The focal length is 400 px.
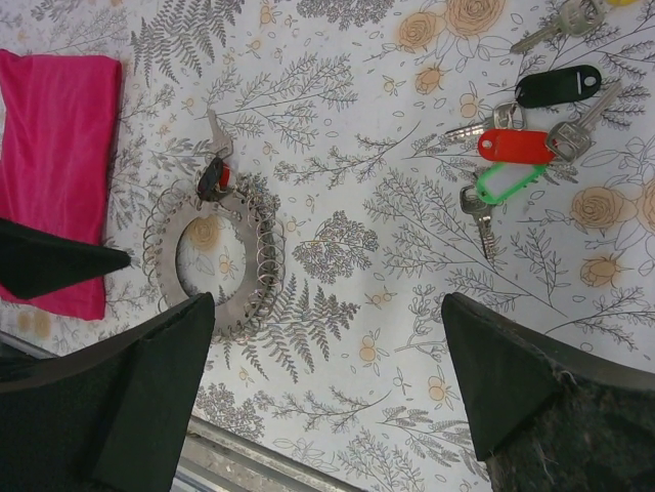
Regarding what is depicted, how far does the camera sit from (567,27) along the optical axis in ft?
0.826

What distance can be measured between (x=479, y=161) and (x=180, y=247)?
286mm

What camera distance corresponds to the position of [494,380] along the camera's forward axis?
105mm

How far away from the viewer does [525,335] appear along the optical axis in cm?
10.1

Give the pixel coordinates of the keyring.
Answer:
(243, 297)

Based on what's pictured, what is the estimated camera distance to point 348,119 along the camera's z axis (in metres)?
0.318

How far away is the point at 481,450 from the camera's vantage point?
4.55 inches

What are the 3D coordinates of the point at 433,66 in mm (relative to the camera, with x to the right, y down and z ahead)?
(74, -134, 289)

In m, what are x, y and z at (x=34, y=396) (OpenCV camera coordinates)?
(-0.045, 0.022, 0.060)

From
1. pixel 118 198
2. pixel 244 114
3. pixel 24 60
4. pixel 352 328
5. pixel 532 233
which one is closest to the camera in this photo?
pixel 532 233

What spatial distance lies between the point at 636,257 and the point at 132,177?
1.463 ft

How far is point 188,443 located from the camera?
39.3cm

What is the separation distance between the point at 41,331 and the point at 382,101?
19.62 inches

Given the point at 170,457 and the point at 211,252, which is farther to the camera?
the point at 211,252

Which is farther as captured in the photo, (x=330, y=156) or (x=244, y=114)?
(x=244, y=114)

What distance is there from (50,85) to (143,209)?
0.201 meters

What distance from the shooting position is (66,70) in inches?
17.48

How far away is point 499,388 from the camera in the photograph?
0.333 ft
